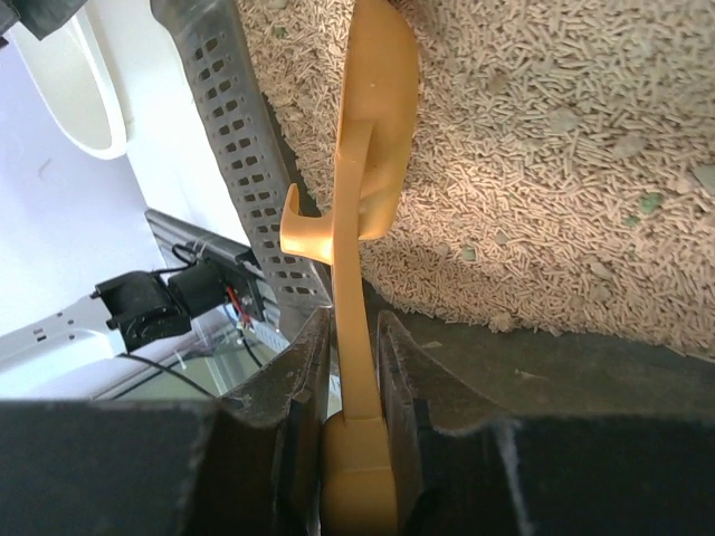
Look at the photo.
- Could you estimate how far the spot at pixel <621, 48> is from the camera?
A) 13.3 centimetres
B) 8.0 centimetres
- A
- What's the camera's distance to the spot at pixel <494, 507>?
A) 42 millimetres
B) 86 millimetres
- A
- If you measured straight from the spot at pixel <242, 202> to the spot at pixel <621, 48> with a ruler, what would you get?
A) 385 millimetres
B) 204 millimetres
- B
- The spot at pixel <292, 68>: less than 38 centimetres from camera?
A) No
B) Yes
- B
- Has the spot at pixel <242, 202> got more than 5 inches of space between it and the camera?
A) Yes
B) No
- A
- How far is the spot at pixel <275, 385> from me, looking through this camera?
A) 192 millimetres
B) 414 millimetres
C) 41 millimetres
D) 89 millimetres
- D
